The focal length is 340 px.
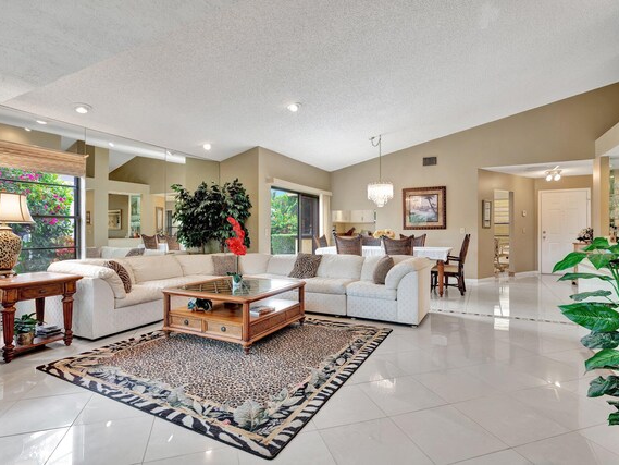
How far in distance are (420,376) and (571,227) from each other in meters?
7.96

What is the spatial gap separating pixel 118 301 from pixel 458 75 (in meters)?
5.15

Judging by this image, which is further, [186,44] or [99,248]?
[99,248]

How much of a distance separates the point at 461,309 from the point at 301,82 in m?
3.86

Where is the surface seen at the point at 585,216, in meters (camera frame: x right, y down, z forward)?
(6.67, -0.40, 8.15)

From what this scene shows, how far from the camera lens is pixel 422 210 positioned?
793cm

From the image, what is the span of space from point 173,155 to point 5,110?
88.7 inches

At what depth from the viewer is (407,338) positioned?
3.66 metres

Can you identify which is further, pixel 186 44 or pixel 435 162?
pixel 435 162

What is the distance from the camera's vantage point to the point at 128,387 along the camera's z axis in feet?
8.11

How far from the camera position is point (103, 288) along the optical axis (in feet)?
11.7

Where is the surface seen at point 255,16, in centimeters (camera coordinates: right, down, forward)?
(-47, -186, 290)

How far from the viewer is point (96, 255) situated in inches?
180

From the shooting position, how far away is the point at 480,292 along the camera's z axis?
20.6ft

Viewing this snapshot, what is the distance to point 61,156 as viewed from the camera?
14.0 feet

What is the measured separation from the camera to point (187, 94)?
13.0ft

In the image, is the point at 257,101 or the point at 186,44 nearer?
the point at 186,44

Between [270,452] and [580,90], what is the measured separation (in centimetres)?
784

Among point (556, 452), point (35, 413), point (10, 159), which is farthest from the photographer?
point (10, 159)

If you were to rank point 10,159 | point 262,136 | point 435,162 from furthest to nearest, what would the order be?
point 435,162 → point 262,136 → point 10,159

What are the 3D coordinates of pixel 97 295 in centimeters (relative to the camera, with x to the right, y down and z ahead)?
(-221, 66, 349)

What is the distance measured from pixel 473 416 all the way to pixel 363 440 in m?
0.77

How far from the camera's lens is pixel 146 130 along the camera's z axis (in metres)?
4.80
